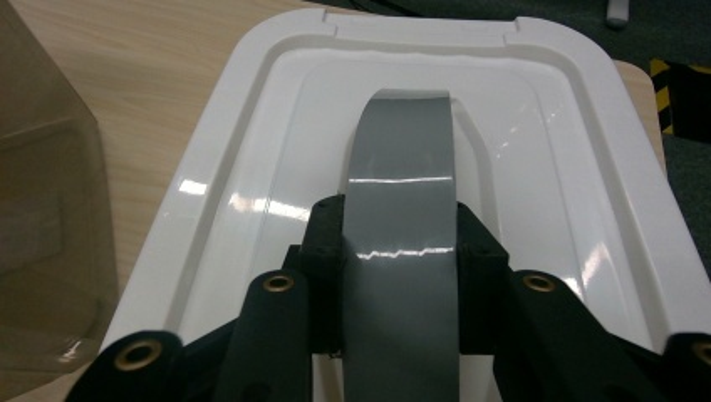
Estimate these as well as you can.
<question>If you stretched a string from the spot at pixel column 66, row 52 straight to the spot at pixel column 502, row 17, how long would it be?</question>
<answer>About 57.3 in</answer>
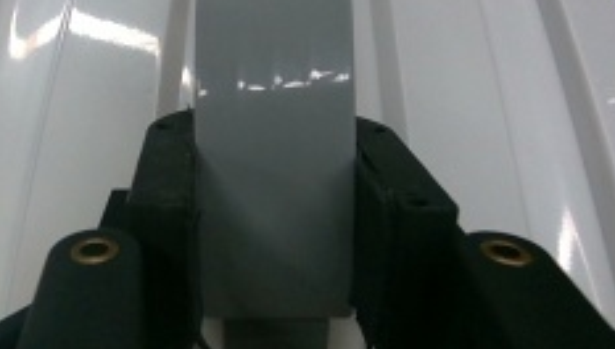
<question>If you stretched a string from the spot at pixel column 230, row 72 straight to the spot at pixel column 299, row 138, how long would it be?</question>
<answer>About 0.6 in</answer>
